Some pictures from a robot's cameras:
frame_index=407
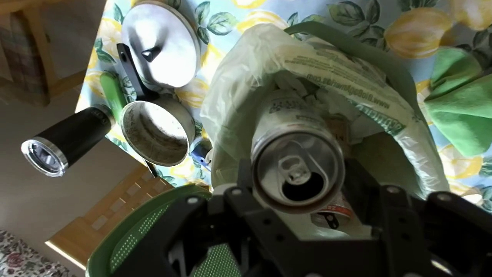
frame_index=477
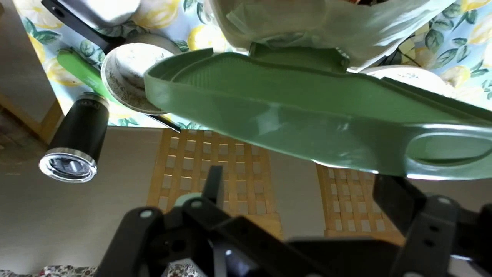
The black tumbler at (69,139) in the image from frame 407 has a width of nine centimetres.
